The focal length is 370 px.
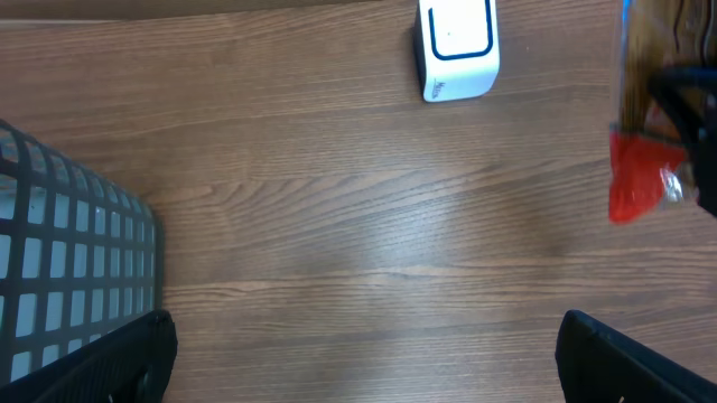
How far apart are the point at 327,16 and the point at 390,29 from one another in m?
0.092

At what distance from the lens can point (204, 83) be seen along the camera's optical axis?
0.498m

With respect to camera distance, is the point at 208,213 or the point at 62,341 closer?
the point at 62,341

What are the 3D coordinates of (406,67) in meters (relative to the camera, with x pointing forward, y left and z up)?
(0.500, -0.061, 0.186)

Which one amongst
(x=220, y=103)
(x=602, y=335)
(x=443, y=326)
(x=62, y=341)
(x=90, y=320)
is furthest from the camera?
(x=220, y=103)

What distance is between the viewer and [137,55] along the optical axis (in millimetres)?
508

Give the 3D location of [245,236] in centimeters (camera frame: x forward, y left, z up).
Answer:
(45.5, 14.5, -4.2)

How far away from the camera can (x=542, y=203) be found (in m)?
0.460

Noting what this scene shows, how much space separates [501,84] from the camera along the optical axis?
49.3 cm

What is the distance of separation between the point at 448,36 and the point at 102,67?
0.473m

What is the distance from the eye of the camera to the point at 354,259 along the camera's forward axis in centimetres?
44.8

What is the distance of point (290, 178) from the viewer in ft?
1.541

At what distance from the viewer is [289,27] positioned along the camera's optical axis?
1.687 feet

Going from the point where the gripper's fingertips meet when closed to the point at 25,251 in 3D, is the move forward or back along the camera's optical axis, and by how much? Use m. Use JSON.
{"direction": "forward", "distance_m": 0.137}

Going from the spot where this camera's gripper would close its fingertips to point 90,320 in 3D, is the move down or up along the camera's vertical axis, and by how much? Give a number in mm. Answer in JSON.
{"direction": "down", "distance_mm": 62}

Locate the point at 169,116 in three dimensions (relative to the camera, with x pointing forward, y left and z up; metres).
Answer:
(0.489, 0.259, 0.116)

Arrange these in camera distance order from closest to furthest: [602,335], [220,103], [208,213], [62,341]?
[602,335] < [62,341] < [208,213] < [220,103]

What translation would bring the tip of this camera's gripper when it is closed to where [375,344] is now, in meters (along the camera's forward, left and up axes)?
(0.333, -0.018, -0.133)

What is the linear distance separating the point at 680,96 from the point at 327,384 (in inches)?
16.48

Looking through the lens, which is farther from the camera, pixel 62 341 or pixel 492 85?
pixel 492 85

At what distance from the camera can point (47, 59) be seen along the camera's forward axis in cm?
50.8

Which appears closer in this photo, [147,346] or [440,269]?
[147,346]

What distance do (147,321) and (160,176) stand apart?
17.55 inches

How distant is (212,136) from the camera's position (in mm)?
483

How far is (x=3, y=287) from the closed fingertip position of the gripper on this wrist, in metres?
0.244

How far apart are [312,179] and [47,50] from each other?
0.427 metres

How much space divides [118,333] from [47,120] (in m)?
0.574
